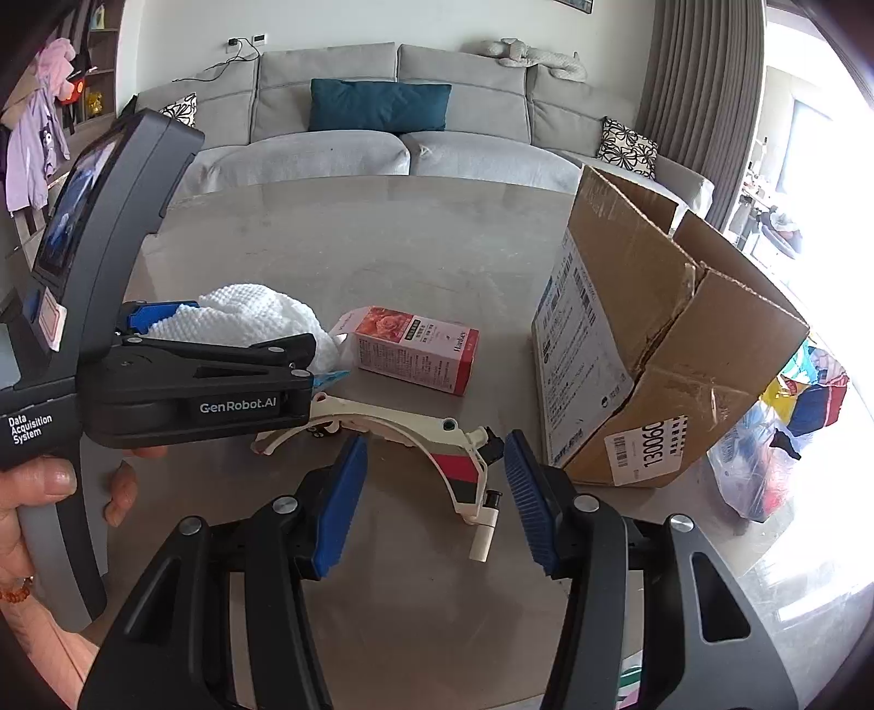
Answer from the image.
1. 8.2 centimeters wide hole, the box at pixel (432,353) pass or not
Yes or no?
yes
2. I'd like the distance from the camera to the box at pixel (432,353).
18.1 centimeters
